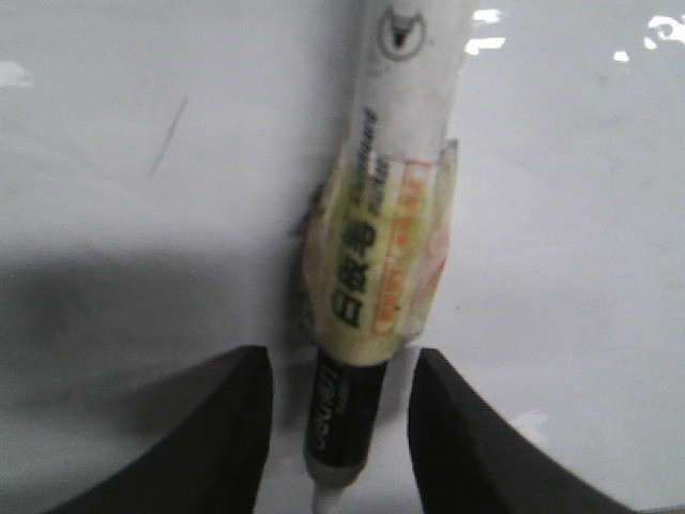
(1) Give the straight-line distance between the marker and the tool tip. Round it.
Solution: 5 cm
